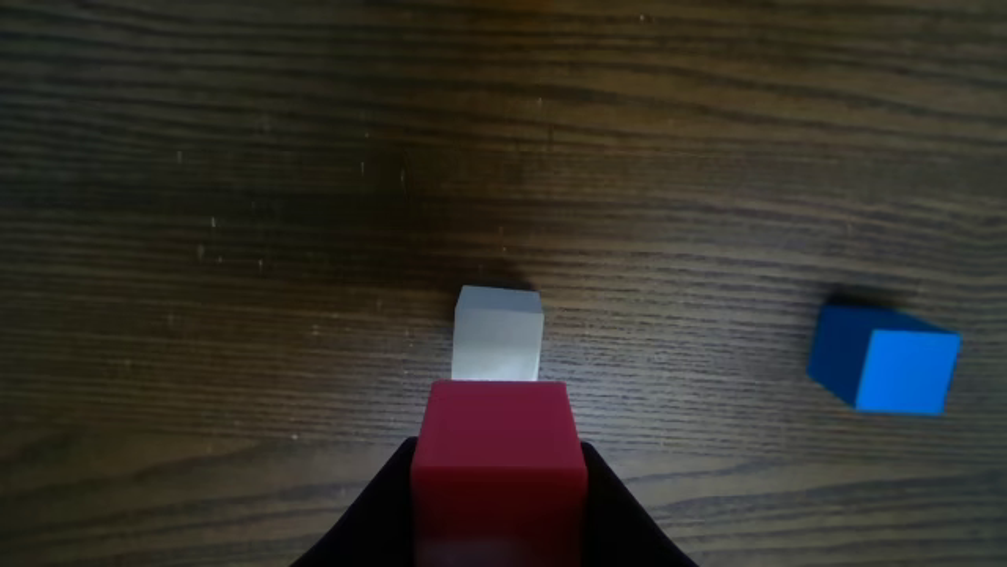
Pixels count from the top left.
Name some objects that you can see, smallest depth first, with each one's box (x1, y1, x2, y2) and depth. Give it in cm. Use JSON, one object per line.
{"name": "blue block", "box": [809, 306, 961, 414], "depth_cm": 14.9}
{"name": "white block", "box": [452, 285, 544, 381], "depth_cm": 15.2}

